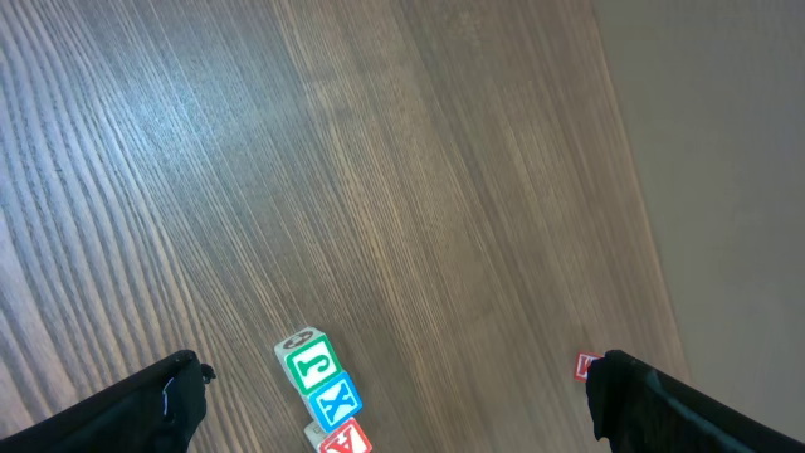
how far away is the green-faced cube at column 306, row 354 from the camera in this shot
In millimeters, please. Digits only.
257

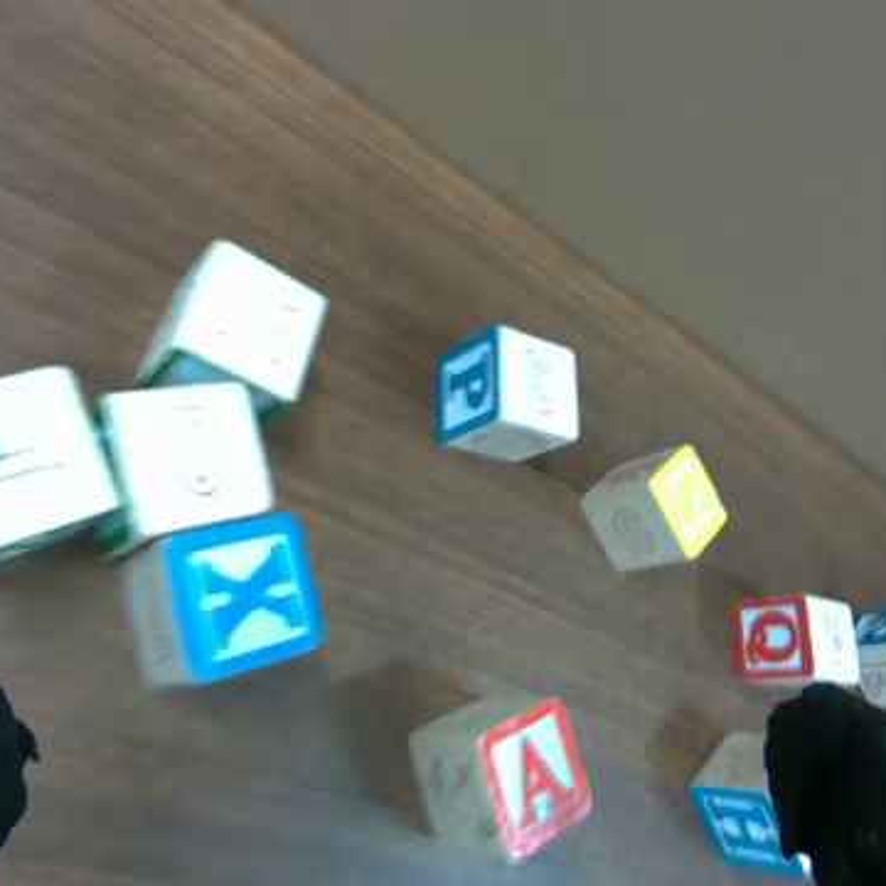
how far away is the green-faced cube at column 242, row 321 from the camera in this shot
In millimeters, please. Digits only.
183

